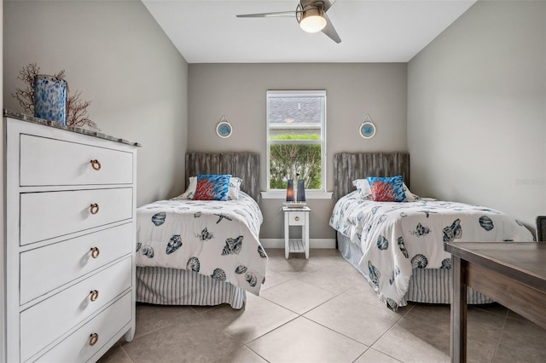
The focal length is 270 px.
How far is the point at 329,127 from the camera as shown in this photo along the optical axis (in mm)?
3828

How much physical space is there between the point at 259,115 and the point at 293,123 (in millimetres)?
508

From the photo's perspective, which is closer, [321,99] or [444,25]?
[444,25]

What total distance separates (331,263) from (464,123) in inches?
80.1

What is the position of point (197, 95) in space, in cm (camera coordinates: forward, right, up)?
(383, -108, 122)

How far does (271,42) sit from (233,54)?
61cm

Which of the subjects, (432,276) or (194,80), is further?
(194,80)

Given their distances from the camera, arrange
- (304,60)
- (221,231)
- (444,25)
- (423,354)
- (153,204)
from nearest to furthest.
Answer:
1. (423,354)
2. (221,231)
3. (153,204)
4. (444,25)
5. (304,60)

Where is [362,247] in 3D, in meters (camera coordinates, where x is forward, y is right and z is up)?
(2.39, 0.79, -0.59)

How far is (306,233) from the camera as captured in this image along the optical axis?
129 inches

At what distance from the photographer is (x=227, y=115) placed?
3824mm

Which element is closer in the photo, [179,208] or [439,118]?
[179,208]

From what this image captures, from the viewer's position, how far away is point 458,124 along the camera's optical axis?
2.82m

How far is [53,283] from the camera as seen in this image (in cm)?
103

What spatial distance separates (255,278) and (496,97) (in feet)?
8.38

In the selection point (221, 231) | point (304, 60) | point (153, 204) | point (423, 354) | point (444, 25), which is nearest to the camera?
point (423, 354)

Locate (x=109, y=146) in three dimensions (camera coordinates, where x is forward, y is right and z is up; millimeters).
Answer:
(1364, -830, 180)

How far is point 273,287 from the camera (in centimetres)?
241

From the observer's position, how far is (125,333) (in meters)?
1.59

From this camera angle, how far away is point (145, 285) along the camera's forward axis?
203 cm

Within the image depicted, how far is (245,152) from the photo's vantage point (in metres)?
3.77

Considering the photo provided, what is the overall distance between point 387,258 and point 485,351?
2.30ft

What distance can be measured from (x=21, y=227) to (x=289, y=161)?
3.23m
